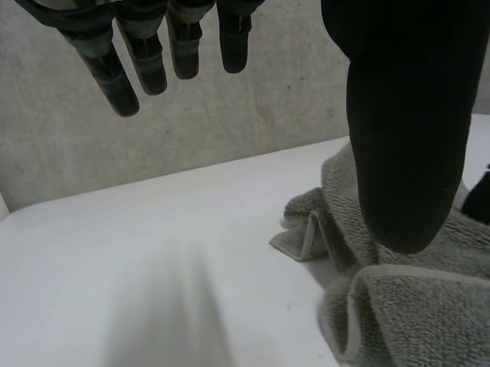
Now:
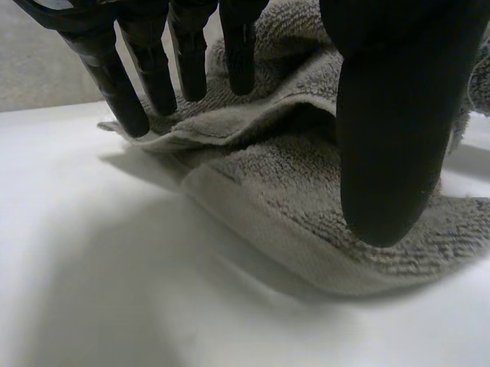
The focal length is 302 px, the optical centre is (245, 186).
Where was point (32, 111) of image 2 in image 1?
[222, 165]
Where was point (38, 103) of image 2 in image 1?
[225, 159]
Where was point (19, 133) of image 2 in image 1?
[223, 185]
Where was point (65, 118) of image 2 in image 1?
[248, 172]
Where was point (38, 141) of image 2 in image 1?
[239, 192]
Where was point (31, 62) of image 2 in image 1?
[223, 130]
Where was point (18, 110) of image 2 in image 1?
[213, 165]
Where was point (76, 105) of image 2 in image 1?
[250, 159]
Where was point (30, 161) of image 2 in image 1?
[242, 210]
